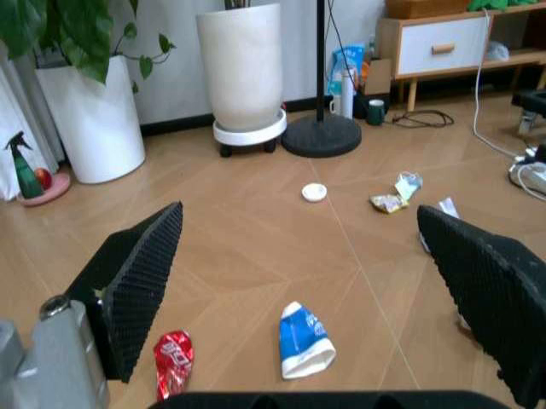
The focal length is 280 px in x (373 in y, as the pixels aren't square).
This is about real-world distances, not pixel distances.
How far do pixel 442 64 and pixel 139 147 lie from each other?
1691mm

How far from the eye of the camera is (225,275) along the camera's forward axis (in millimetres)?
808

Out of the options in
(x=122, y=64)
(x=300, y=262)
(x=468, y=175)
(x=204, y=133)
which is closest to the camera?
(x=300, y=262)

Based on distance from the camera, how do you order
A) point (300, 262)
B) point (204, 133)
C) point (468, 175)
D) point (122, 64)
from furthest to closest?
point (204, 133)
point (122, 64)
point (468, 175)
point (300, 262)

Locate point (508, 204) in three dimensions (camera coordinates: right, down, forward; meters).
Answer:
(0.805, -0.003, 0.920)

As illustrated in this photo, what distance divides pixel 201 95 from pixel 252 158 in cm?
61.6

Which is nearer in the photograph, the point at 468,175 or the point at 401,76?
the point at 468,175

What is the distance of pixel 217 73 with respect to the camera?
1.245 meters

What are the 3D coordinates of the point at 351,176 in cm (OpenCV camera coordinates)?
(34.0, -9.0, 114.9)

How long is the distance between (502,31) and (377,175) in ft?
4.839

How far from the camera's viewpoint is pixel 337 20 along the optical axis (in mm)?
1697

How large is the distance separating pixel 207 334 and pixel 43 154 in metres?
1.298

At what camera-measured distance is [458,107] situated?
5.326ft

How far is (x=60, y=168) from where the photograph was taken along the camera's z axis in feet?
5.004

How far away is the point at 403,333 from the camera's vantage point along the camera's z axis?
0.622 m

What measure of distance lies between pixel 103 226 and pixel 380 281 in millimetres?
1002

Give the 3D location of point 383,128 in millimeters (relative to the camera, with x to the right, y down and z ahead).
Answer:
(620, -319, 1505)

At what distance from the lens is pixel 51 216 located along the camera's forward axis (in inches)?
45.01

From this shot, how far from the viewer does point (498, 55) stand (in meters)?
1.558

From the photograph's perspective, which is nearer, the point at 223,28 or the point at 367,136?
the point at 223,28

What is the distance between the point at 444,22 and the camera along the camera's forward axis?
1443 mm

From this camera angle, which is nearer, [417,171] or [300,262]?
[300,262]

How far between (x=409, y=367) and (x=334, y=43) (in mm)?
1560
